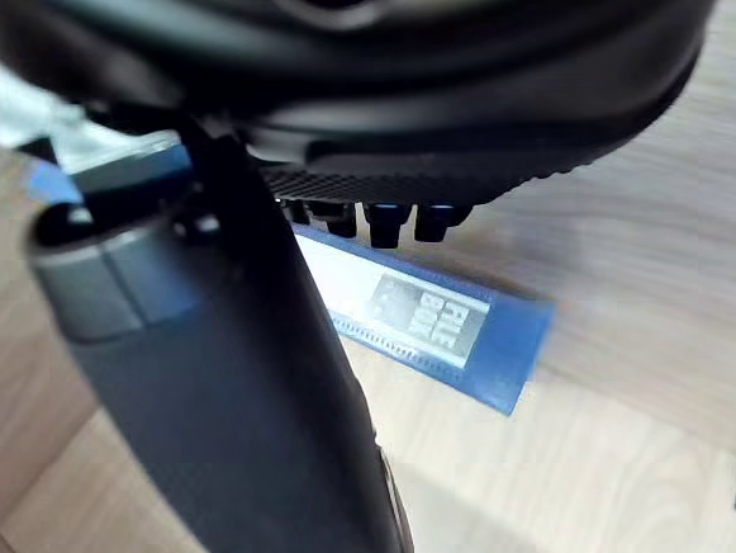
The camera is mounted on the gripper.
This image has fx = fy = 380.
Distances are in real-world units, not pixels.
The estimated distance from the spot at pixel <732, 488> to the spot at pixel <394, 190> is 32.4 centimetres.
The scene depth at the spot at pixel <470, 431> is 28.5 centimetres.
Of the spot at pixel <635, 454> and the spot at pixel <32, 449>, the shallower in depth is the spot at pixel <635, 454>.
